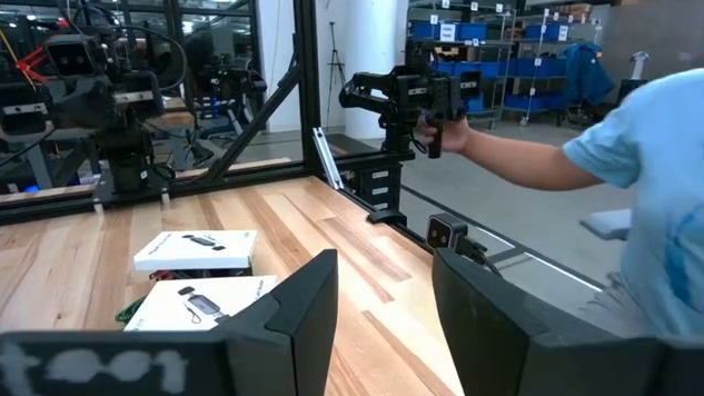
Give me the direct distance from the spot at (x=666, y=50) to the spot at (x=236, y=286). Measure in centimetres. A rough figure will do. 503 centimetres.
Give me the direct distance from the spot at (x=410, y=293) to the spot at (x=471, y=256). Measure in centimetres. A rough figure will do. 9 centimetres.
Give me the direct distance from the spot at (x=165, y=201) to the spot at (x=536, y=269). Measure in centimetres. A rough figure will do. 181 centimetres.
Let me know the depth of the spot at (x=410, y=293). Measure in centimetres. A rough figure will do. 40 centimetres.
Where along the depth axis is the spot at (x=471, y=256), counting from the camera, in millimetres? 433 millimetres.
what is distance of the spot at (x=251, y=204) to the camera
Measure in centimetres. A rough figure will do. 64 centimetres.
